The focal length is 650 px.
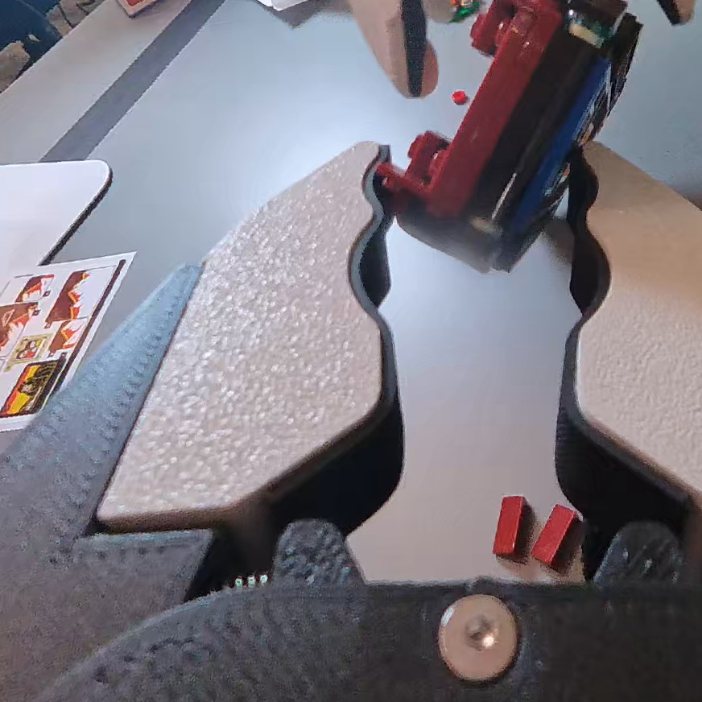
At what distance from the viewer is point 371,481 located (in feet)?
0.262

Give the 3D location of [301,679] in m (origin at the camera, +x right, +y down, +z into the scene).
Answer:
(-0.002, 0.023, 0.056)

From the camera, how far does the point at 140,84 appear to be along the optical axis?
50.8cm

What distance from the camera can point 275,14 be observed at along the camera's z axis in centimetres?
48.8

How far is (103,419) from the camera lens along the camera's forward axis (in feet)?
0.266

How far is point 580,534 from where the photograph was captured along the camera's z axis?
201 millimetres

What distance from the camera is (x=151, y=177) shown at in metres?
0.420

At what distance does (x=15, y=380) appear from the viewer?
14.30 inches

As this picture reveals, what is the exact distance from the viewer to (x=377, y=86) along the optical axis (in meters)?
0.371

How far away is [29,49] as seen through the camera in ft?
7.318

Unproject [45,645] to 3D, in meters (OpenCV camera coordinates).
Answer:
(-0.023, 0.022, 0.066)
